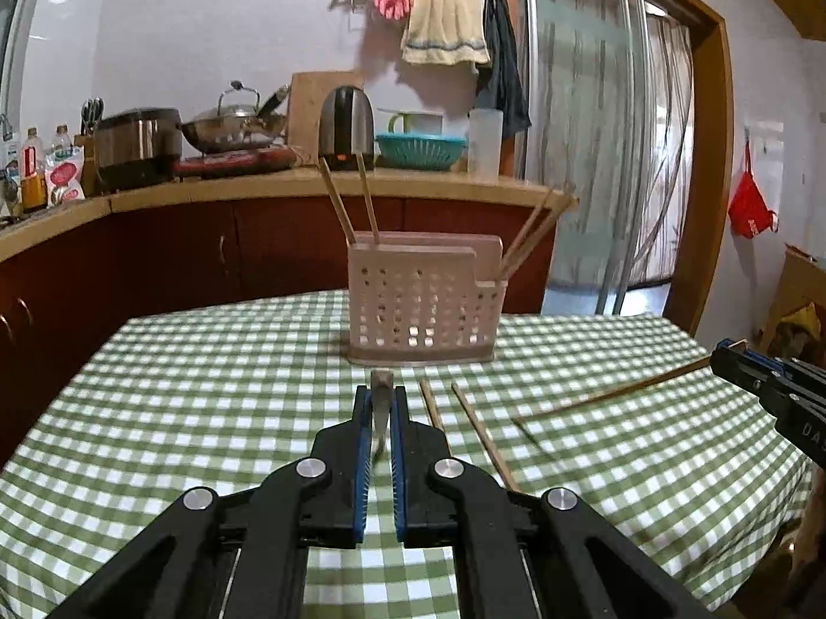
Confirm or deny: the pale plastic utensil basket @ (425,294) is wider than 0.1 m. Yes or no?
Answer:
Yes
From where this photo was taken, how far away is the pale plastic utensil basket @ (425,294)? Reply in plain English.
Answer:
The camera is 0.388 m from the pale plastic utensil basket @ (425,294).
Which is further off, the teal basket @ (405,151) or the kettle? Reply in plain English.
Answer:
The teal basket is further.
